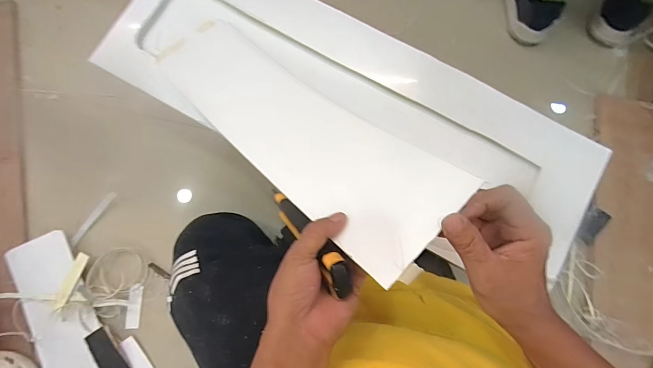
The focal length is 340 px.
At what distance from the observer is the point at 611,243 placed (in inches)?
27.73

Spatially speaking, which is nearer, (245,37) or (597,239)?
(245,37)

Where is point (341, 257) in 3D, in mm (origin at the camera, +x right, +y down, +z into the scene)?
(14, 66, 304)

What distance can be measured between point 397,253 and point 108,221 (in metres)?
0.684

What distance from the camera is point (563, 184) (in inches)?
18.14

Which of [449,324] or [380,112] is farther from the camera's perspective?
[380,112]

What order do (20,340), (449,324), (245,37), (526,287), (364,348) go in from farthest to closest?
(20,340)
(245,37)
(449,324)
(364,348)
(526,287)

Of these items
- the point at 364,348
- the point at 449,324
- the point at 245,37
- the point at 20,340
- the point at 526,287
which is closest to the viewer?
the point at 526,287

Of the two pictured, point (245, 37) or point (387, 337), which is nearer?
point (387, 337)

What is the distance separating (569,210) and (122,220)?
82.1 cm

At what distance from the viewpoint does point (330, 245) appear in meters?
0.310

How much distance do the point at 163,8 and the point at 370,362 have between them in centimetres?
54.7

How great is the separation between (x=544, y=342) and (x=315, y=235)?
0.207 metres

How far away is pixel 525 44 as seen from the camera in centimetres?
80.2

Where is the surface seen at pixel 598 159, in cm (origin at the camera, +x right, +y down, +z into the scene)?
(37.2, -3.3, 46.3)

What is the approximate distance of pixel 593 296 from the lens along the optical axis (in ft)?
2.221

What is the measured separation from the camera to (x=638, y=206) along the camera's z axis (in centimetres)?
71.4

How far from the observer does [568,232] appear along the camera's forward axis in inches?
17.87

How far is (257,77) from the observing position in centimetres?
46.4

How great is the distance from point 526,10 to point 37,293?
1.206m

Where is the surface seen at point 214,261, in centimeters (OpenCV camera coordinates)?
(-17.7, 12.2, 53.4)

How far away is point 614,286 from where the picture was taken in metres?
0.684

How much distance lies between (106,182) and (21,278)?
0.783ft
